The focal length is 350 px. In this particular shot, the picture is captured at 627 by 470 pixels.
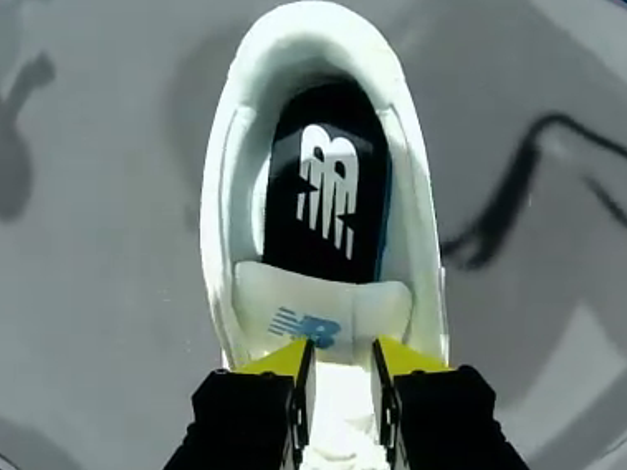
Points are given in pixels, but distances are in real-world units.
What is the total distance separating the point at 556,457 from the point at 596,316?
15.1 centimetres

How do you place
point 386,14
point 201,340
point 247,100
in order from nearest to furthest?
point 247,100
point 386,14
point 201,340

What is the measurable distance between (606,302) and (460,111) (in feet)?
0.633

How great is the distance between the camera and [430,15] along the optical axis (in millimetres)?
182

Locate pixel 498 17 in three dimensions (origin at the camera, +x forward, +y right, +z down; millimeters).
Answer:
(179, 123, -146)

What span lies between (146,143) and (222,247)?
0.121 m

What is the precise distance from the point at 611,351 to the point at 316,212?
0.279 meters

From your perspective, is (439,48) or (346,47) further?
(439,48)

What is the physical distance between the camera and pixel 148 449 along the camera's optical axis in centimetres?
23.1

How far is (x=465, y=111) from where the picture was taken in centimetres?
19.0

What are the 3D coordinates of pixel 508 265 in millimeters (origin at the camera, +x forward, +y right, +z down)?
(201, 125, 21)

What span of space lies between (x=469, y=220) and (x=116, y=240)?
0.227 meters

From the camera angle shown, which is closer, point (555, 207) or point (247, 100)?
point (247, 100)

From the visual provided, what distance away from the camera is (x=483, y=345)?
20.9 cm

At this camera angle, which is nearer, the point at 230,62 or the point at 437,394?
the point at 437,394

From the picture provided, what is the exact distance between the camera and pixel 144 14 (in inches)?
7.39

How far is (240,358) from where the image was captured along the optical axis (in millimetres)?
123

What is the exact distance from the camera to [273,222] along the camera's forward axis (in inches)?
6.52

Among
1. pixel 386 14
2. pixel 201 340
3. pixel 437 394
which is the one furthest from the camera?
pixel 201 340

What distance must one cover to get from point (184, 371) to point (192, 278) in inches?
2.71

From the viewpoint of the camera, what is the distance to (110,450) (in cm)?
23.5

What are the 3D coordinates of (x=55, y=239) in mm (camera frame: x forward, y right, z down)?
(211, -194, 7)

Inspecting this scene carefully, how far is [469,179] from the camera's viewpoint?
195 mm
